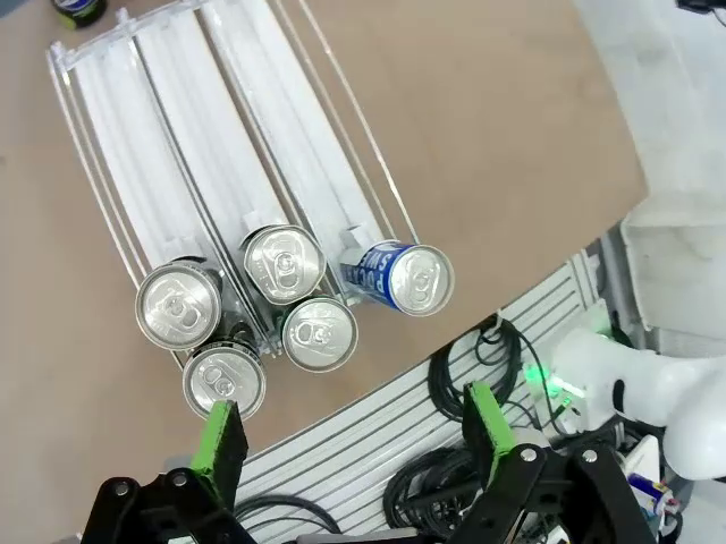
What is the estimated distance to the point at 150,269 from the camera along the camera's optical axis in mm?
357

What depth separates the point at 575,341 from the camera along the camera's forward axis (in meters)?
0.68

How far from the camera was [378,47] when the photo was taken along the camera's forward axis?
40.9cm

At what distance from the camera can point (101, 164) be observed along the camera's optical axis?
1.085ft

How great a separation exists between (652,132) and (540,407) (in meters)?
1.35

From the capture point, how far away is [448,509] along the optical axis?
62.2 centimetres

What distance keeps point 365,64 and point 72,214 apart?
343 millimetres

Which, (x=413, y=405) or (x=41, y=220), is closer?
(x=41, y=220)

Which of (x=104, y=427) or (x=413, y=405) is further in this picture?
(x=413, y=405)

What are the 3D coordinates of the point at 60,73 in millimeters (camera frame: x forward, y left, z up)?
(305, 313, 211)

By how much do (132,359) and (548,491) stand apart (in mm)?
386

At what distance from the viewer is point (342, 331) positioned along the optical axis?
274mm

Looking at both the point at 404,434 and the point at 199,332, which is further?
the point at 404,434

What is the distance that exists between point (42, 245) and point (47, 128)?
0.12 meters

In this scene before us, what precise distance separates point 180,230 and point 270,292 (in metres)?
0.16

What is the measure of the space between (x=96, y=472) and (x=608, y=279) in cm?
203.8

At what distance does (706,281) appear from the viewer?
1.32 meters

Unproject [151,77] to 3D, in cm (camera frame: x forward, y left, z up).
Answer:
(33.4, 20.7, 19.6)

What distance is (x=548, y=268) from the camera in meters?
0.50

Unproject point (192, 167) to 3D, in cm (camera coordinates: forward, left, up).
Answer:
(35.6, 16.0, 10.3)

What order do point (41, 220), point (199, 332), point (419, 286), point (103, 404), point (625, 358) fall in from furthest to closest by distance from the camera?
point (625, 358) → point (103, 404) → point (41, 220) → point (419, 286) → point (199, 332)

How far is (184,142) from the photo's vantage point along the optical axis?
0.35 meters

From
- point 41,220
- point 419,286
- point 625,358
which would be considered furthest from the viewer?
point 625,358
